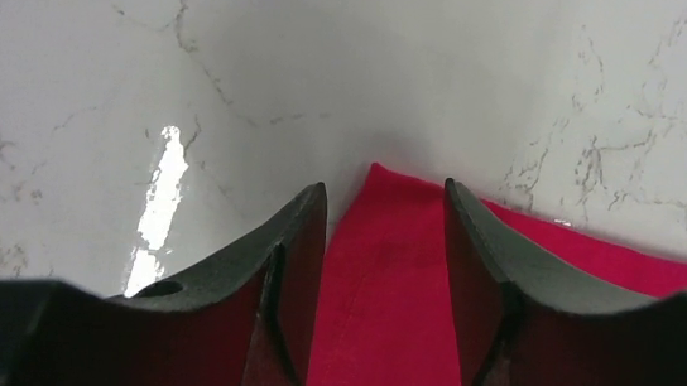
Prompt: Work out how far the gripper fingertips are from the red cloth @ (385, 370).
Response: 65 mm

